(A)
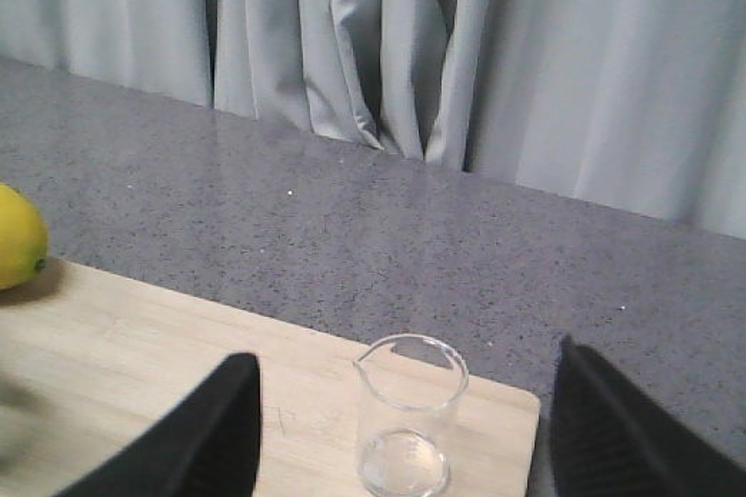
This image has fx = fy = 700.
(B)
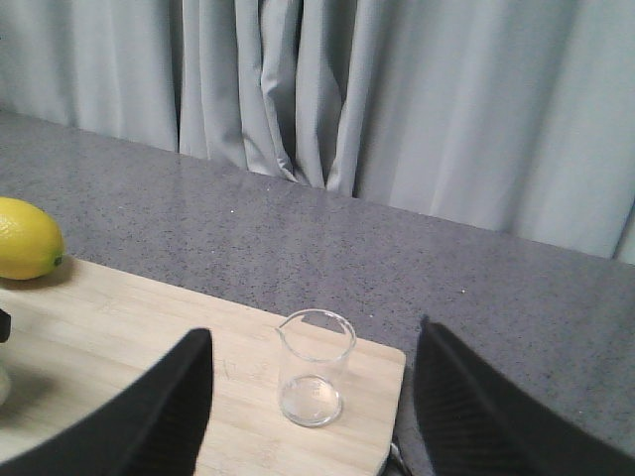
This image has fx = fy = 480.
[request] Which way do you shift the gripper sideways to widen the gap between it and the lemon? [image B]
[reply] right
